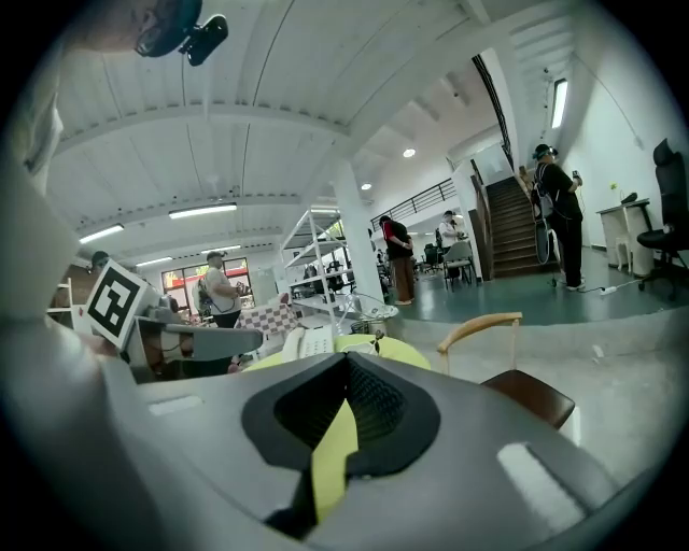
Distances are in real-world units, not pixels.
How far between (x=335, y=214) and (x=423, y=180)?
18.411 feet

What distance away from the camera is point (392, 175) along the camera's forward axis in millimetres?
6707

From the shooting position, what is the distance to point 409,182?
243.96 inches

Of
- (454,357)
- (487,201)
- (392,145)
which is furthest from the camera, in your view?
(392,145)

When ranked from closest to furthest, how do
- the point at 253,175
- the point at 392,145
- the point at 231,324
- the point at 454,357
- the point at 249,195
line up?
the point at 454,357 < the point at 231,324 < the point at 253,175 < the point at 249,195 < the point at 392,145

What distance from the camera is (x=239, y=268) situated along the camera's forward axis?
197.76 inches

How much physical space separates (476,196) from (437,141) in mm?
3721

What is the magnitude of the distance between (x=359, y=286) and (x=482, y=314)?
1.439m

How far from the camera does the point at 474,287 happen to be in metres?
2.117

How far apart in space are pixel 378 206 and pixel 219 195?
277.00 inches

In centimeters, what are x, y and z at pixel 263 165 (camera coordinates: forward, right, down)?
(204.3, -126.8, -163.9)

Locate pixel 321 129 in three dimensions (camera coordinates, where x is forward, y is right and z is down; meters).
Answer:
(1.492, -0.291, -1.641)

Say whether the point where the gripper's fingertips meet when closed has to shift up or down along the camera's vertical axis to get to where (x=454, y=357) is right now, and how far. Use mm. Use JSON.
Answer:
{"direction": "down", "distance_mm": 735}

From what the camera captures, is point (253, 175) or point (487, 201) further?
point (487, 201)

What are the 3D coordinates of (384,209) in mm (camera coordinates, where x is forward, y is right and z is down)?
(7587, 1874, -3141)

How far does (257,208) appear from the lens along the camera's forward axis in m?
3.322

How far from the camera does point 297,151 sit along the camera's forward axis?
6.474 ft

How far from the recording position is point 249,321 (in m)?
1.721

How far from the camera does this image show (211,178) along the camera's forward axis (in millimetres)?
1857

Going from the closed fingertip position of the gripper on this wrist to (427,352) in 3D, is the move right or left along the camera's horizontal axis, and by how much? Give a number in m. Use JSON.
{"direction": "right", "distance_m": 0.842}

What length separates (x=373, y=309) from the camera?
6.068 feet

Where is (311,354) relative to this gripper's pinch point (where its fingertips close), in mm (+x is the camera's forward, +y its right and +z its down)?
(341, -97, 190)

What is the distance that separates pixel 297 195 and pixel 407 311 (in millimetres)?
3085

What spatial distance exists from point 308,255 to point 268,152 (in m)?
1.670

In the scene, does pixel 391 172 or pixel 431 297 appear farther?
pixel 391 172

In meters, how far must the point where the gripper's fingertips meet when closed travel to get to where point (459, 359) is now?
1.664

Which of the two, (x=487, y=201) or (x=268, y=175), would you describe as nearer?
(x=268, y=175)
